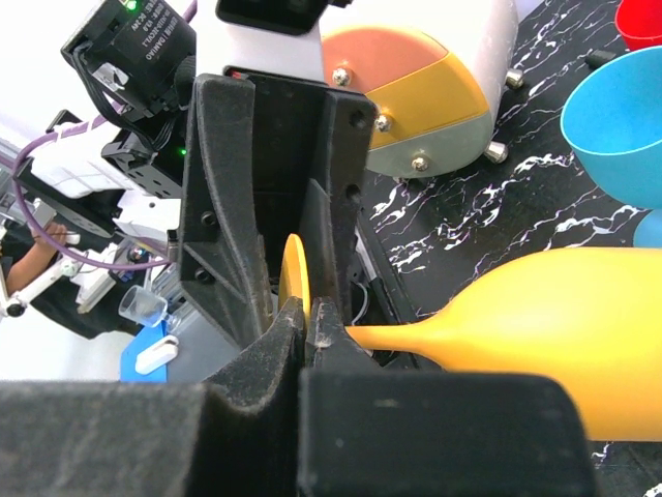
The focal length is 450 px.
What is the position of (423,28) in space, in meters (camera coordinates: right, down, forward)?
(0.088, -0.208, 0.423)

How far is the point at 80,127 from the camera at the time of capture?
1.384 ft

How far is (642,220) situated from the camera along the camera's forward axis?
0.399 metres

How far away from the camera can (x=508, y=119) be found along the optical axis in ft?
1.916

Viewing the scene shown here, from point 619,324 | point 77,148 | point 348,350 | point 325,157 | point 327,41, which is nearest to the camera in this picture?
point 348,350

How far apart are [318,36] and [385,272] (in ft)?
1.386

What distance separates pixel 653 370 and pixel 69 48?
0.285 m

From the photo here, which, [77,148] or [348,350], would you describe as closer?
[348,350]

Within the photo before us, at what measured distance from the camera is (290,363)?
0.090 metres

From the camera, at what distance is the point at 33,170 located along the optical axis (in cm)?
45.0

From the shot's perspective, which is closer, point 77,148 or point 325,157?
point 325,157

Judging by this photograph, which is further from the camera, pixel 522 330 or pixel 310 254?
pixel 310 254

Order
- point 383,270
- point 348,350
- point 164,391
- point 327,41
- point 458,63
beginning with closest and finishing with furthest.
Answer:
1. point 164,391
2. point 348,350
3. point 458,63
4. point 327,41
5. point 383,270

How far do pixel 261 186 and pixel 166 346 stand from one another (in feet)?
2.559

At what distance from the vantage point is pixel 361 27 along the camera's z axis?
17.18 inches

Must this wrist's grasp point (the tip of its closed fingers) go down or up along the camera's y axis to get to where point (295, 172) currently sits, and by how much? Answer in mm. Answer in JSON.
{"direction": "up", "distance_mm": 55}

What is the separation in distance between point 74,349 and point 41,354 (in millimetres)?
166

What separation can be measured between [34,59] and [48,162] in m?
0.284

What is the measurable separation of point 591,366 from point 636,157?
0.558ft

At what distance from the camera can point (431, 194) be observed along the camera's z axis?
2.018 ft

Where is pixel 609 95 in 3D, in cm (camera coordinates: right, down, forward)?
(19.6, -10.7, 31.2)

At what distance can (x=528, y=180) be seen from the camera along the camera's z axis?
51.1 cm

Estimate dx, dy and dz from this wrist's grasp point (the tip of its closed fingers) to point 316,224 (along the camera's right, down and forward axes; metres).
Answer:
(0.000, -0.030, 0.055)

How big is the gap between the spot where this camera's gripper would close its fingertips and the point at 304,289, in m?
0.006

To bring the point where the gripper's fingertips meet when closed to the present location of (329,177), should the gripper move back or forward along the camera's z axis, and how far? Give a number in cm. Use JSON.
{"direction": "forward", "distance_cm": 4.8}

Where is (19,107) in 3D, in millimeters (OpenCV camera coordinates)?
(-454, -206, 649)

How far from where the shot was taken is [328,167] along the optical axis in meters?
0.196
